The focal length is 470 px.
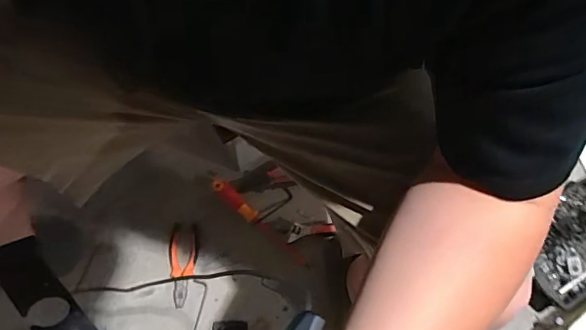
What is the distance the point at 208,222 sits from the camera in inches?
36.75

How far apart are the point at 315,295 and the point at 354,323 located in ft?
1.827

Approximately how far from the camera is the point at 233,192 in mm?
940

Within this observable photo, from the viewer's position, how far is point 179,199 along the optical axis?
94.1 centimetres

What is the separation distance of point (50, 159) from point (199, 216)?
0.424 metres

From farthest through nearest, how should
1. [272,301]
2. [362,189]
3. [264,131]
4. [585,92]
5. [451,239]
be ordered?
1. [272,301]
2. [264,131]
3. [362,189]
4. [451,239]
5. [585,92]

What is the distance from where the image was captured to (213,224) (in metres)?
0.933

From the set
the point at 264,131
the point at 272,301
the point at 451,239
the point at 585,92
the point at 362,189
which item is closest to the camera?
the point at 585,92

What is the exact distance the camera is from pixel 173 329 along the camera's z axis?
2.879 feet

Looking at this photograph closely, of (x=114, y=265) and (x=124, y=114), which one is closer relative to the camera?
(x=124, y=114)

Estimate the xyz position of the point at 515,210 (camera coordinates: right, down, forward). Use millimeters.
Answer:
(161, 33, 341)

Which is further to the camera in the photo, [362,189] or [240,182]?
[240,182]

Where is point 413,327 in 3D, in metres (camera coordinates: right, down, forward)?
(0.084, 0.113, 0.330)

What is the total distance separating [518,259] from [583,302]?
0.654 m

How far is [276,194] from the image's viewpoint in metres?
0.971

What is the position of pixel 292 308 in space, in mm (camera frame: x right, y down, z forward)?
(-1, 269, 887)

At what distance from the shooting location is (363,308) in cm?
35.0

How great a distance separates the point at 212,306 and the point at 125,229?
230 mm

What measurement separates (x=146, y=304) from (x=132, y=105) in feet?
1.615

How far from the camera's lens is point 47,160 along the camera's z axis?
21.06 inches

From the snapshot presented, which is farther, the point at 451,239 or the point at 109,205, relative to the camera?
the point at 109,205

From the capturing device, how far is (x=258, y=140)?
0.525 m

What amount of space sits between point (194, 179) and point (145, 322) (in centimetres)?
28.3
